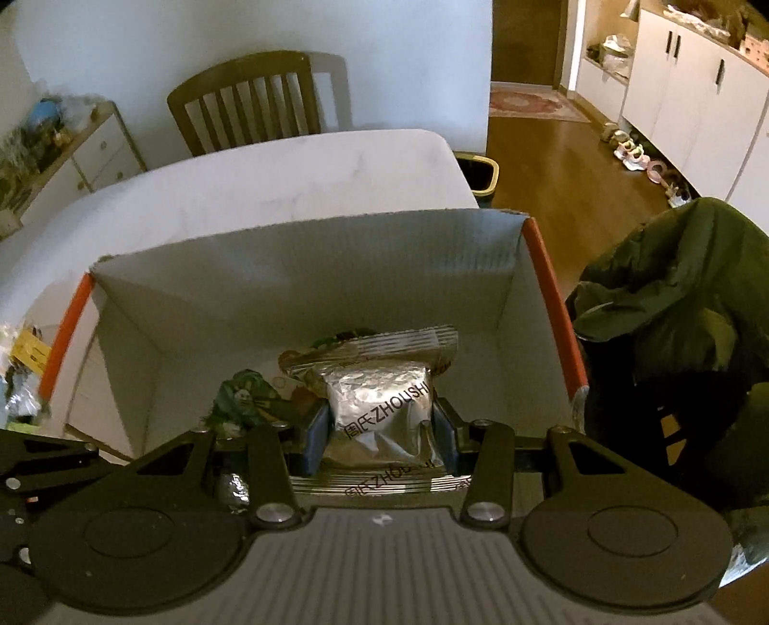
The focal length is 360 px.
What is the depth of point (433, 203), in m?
0.342
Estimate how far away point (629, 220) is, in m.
1.378
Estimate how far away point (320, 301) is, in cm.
22.3
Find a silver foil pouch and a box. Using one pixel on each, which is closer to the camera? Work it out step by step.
Silver foil pouch: pixel (380, 402), depth ≈ 14.5 cm
Box: pixel (158, 324), depth ≈ 23.6 cm
Comparison: 14.5 < 23.6
Closer: silver foil pouch
